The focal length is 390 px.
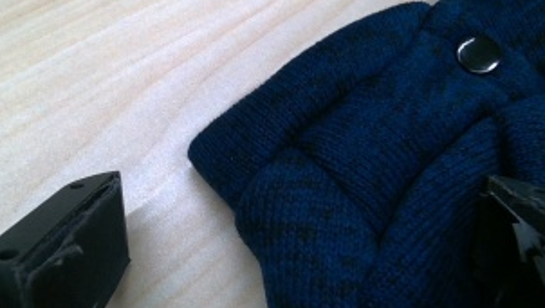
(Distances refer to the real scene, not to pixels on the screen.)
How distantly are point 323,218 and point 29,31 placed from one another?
0.111 metres

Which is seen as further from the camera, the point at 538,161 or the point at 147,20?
the point at 147,20

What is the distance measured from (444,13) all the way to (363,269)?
0.244 ft

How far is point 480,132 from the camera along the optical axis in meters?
0.095

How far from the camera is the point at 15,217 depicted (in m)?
0.100

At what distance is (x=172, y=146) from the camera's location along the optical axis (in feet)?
0.376

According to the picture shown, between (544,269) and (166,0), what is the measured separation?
0.131m

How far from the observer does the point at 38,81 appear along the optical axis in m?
0.117

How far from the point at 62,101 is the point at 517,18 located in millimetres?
136

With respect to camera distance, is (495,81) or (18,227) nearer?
(18,227)

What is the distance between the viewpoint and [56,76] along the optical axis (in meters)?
0.119

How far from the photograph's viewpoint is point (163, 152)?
11.3 centimetres

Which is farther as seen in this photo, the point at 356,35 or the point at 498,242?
the point at 356,35

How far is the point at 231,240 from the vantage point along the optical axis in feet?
0.347

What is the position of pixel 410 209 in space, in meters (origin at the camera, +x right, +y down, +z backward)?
(0.031, 0.012, -0.087)

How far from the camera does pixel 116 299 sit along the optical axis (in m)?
0.095

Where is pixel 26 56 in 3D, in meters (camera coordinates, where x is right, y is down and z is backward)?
(-0.076, -0.030, -0.120)
